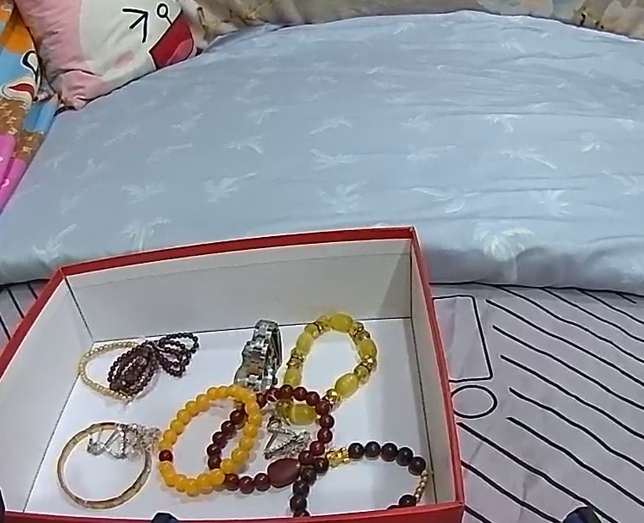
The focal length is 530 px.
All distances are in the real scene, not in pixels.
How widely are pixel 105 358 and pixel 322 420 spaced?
16.6cm

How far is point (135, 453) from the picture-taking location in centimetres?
26.4

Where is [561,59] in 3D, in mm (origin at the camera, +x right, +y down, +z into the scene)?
(371, -349, 768)

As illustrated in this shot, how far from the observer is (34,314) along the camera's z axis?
29.0cm

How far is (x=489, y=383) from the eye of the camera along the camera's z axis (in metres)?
0.28

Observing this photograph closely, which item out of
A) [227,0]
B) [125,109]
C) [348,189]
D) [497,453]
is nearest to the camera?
[497,453]

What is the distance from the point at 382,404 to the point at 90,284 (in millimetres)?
200

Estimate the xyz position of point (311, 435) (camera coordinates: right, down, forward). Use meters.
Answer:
(-0.006, 0.088, 0.262)

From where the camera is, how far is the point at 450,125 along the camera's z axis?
525 millimetres

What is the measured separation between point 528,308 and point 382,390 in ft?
0.38

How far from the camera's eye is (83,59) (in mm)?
796

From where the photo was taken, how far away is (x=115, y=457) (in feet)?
0.86

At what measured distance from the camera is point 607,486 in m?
0.21

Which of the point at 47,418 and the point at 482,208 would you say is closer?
the point at 47,418

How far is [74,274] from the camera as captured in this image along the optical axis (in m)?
0.32

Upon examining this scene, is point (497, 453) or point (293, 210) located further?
point (293, 210)

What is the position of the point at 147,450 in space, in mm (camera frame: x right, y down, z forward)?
(-95, 97, 263)

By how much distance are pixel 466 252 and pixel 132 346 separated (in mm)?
228

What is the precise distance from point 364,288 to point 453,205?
107mm

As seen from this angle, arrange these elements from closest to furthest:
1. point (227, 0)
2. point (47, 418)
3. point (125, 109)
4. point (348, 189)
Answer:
point (47, 418) → point (348, 189) → point (125, 109) → point (227, 0)

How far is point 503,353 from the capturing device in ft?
0.96

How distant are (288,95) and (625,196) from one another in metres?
0.42

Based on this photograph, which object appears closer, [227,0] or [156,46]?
[156,46]
